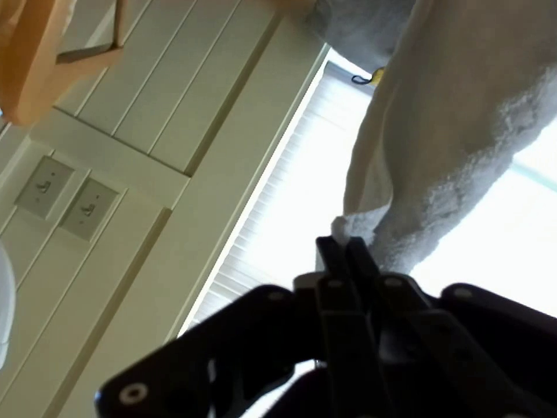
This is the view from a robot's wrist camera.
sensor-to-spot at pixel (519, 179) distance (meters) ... 1.107
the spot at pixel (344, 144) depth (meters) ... 1.020
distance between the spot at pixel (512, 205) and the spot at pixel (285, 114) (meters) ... 0.619
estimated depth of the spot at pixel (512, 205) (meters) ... 1.092
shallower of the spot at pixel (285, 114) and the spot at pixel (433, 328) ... spot at pixel (433, 328)
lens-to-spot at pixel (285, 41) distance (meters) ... 1.011
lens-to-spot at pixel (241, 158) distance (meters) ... 0.935
